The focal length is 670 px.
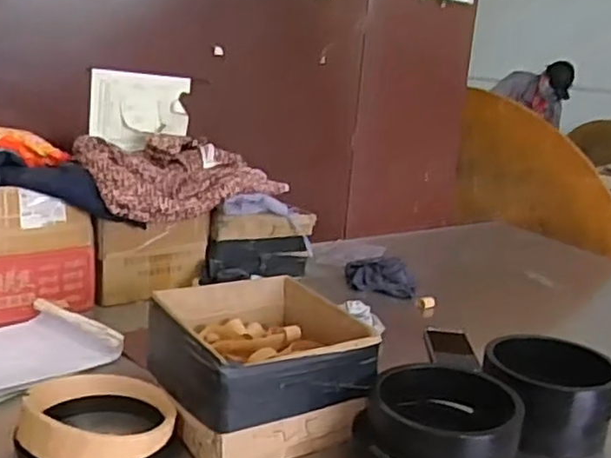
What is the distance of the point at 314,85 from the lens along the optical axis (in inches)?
65.74

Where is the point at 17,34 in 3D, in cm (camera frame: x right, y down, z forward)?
(-53.9, -36.5, 128.2)

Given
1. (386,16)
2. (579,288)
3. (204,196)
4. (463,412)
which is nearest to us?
(463,412)

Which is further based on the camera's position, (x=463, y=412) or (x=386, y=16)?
(x=386, y=16)

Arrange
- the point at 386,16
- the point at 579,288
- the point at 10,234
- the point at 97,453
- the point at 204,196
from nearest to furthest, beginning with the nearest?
the point at 97,453
the point at 10,234
the point at 204,196
the point at 579,288
the point at 386,16

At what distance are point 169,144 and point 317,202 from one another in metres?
0.508

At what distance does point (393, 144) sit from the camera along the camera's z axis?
188.6cm

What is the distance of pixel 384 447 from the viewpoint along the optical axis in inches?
31.58

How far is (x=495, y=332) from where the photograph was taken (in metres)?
1.695

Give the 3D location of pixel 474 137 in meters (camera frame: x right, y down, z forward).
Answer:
(0.550, -0.297, 2.186)

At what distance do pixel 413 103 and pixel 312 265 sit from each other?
2.063 feet

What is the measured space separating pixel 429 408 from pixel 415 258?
0.914 meters

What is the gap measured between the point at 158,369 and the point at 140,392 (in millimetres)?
45

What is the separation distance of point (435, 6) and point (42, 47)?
1.036 meters

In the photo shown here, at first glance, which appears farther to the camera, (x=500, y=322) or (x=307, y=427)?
(x=500, y=322)

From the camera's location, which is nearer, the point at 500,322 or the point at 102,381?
the point at 102,381

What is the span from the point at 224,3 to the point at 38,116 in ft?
1.494

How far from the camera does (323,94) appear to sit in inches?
67.33

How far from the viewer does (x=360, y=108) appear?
1.789 metres

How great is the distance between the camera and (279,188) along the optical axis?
1.418 m

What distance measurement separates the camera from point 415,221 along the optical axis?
201.9 cm

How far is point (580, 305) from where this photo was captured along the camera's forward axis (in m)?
1.590

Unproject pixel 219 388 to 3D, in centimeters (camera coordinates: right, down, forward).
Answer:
(-9.8, 18.2, 76.3)
